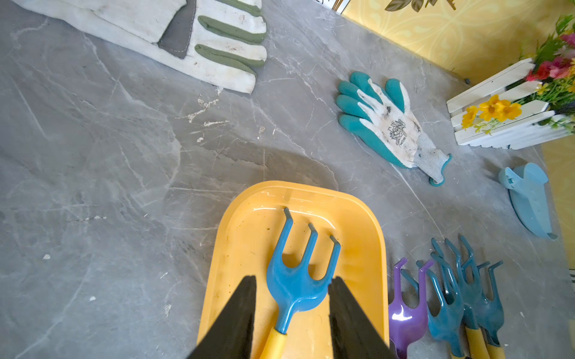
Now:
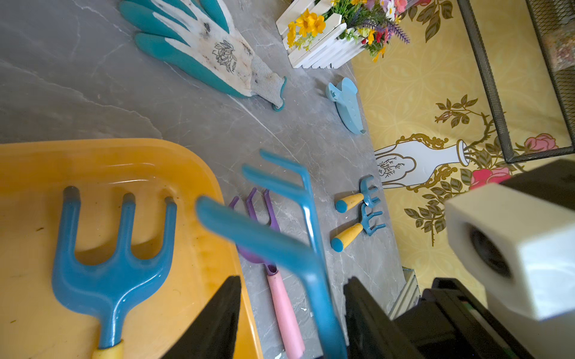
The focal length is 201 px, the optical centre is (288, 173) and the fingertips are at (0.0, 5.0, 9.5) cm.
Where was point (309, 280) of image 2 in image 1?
out of view
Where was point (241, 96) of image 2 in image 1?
[402, 166]
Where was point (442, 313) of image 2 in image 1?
out of view
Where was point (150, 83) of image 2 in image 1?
[340, 147]
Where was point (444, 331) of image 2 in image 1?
out of view
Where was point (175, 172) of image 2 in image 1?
[346, 220]
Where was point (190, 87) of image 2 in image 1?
[364, 153]
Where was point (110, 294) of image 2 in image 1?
[291, 293]
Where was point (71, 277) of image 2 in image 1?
[276, 268]
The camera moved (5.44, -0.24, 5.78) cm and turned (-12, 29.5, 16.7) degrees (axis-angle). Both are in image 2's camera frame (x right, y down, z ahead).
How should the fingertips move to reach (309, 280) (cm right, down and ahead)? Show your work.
Same point in image 1: out of view, so can't triangulate
Estimated depth ≈ 6.5 cm
Right of the camera ≈ 0.7 cm
Down from the camera ≈ 3.2 cm
From the fingertips = (right, down, depth) - fingertips = (0.7, 3.2, 6.5) - (0.0, 5.0, 9.5) = (0.7, -1.8, -3.0) cm
Would closing now pinch that exact spot? no
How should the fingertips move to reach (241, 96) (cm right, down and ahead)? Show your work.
Same point in image 1: (402, 166)
Lens distortion: small
Without the rotation = (402, 166) rotated by (12, -29.5, -16.7) degrees = (279, 111)
Disparity in x = 279 - 241 = 38 px
Pixels from centre = 279 - 288 = -9 px
Depth = (focal length * move right - pixels from centre * move ahead) / disparity = (201 * 5.44 - (-9) * 5.78) / 38 = (1093.44 - (-52.02)) / 38 = 1145.46 / 38 = 30.1 cm
Right of the camera ≈ -7.1 cm
Down from the camera ≈ -10.9 cm
From the fingertips = (right, down, depth) - fingertips = (-7.1, -10.9, 30.1) - (0.0, 5.0, 9.5) = (-7.1, -15.9, 20.6) cm
Would closing now pinch that exact spot? no
